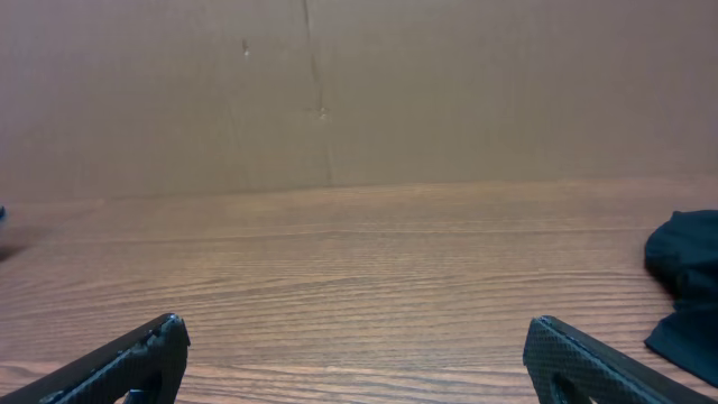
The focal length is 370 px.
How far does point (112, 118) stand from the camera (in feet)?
2.039

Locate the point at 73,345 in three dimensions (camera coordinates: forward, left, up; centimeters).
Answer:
(35.5, 27.8, -14.2)

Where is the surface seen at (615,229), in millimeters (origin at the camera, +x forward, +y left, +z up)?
(450, -324, -36)

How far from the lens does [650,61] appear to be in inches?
20.16

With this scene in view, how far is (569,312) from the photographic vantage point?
1.102ft

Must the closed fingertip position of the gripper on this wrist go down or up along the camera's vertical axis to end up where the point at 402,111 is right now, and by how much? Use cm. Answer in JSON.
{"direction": "up", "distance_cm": 17.5}

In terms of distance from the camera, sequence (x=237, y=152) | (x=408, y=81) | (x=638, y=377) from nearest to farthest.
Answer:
1. (x=638, y=377)
2. (x=408, y=81)
3. (x=237, y=152)

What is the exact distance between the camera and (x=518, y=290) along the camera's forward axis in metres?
0.370

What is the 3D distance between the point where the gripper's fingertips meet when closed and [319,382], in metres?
0.231

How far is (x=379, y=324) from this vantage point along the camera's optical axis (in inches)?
13.55

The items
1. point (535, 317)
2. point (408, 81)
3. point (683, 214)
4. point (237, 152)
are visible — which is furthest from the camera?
point (237, 152)

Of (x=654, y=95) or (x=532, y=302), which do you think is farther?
(x=654, y=95)

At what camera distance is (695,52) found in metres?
0.503

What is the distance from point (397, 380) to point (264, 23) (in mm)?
500

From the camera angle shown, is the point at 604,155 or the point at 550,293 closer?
the point at 550,293

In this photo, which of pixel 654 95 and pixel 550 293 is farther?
pixel 654 95

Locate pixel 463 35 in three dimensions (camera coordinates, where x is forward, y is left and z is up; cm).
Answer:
(51.8, -15.4, 23.6)

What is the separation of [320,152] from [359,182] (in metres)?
0.086

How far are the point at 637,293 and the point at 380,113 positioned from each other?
0.399 metres

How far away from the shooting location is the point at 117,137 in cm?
63.8

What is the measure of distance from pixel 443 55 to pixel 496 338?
15.63 inches

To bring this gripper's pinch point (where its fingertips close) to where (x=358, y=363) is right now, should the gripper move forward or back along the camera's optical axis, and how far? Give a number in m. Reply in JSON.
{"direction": "forward", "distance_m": 0.212}

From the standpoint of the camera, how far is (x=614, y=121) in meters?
0.554

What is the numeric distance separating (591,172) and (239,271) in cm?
56.7

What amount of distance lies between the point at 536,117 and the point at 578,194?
0.436 feet

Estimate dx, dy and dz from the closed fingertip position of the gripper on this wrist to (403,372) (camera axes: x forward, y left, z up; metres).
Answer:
(0.200, -0.039, -0.105)

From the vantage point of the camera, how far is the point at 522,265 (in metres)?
0.405
